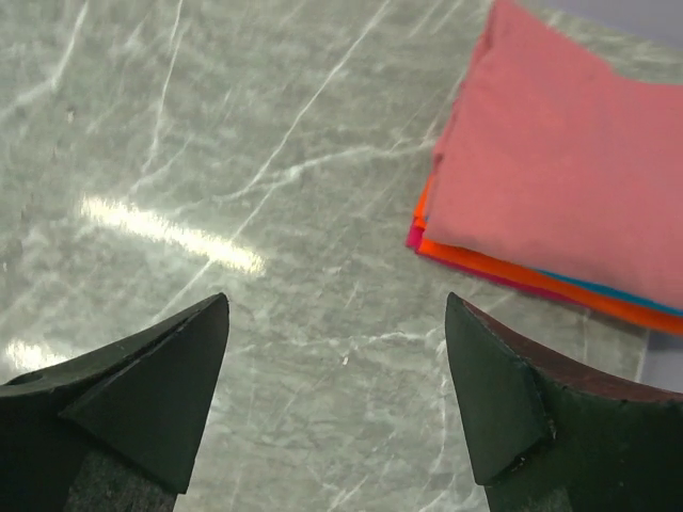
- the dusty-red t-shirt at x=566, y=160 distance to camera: 321 mm
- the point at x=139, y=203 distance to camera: 402 mm
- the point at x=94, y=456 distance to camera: 73 mm
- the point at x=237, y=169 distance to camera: 410 mm
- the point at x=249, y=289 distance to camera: 389 mm
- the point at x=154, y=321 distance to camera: 382 mm
